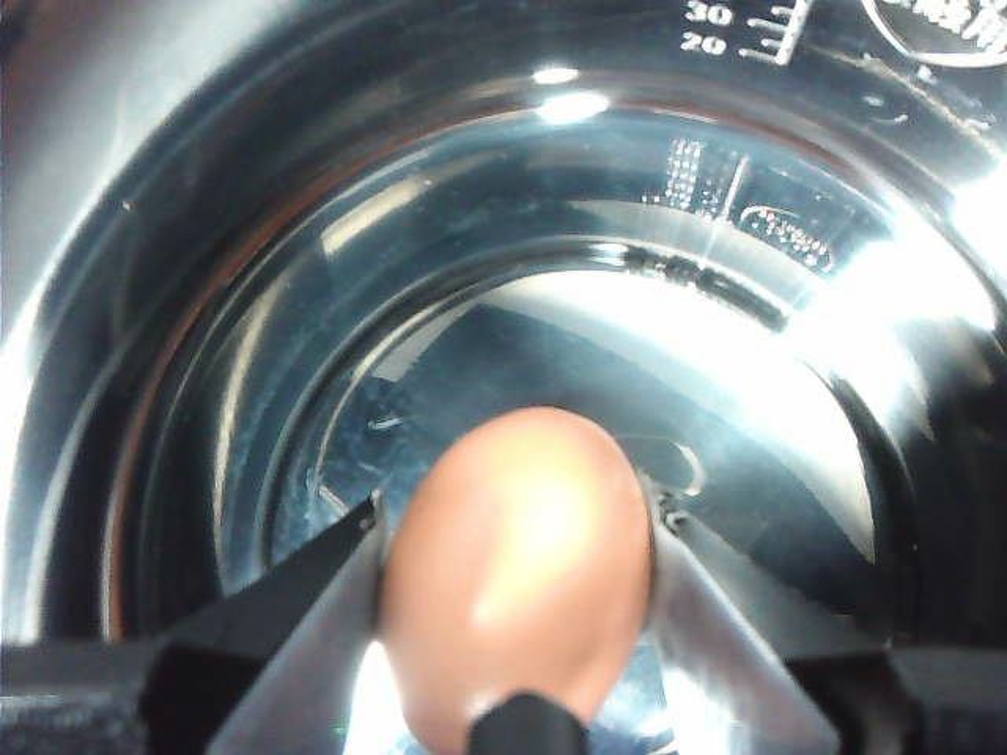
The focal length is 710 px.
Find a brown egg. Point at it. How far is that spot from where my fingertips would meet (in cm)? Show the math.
Where the fingertips would meet: pixel (515, 512), depth ≈ 13.4 cm
Brown egg: pixel (515, 590), depth ≈ 10.0 cm
Ahead = object depth − fingertip depth = 10.0 − 13.4 = -3.4 cm
Right of the fingertips ≈ 0.0 cm
Down from the fingertips ≈ 0.4 cm
Distance = √(ahead² + right² + down²) = √((-3.4)² + 0.0² + 0.4²) = 3.4 cm
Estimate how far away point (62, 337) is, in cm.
12.1
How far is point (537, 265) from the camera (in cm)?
18.1
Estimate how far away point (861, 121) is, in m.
0.121
